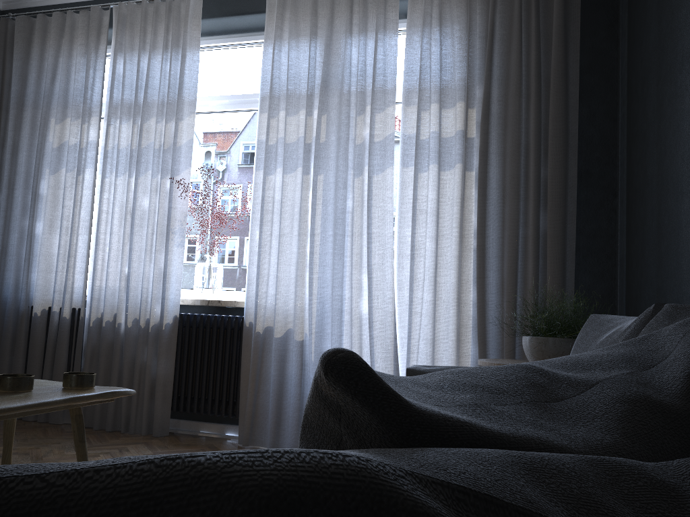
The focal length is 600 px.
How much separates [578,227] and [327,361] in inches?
124

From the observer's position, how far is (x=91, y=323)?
3.74m

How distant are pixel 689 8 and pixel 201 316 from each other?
284 cm

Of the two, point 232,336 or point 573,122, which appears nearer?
point 573,122

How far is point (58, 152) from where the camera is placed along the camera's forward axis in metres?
4.01

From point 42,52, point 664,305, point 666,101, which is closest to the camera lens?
point 664,305

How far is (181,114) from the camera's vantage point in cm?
374

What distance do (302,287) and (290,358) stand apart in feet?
1.37

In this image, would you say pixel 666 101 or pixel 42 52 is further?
pixel 42 52

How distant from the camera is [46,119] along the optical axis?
4.06m

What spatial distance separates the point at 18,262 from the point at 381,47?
275cm

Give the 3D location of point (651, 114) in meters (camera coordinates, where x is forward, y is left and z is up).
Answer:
(2.50, -1.28, 0.64)

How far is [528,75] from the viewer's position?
322 centimetres

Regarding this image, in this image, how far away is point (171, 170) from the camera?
371cm

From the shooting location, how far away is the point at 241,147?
408 centimetres

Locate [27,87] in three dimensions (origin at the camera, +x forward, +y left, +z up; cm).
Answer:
(418, 222, 126)

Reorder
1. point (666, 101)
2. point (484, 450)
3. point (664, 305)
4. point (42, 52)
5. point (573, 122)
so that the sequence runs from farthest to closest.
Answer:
point (42, 52), point (573, 122), point (666, 101), point (664, 305), point (484, 450)

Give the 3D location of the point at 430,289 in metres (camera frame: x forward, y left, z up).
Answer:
(3.25, -0.46, -0.11)

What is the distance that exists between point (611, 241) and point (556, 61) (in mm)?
996

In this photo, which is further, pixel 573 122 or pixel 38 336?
pixel 38 336

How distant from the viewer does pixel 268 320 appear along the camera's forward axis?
3.48m

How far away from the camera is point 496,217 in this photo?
10.5 feet

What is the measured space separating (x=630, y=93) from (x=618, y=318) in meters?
1.80
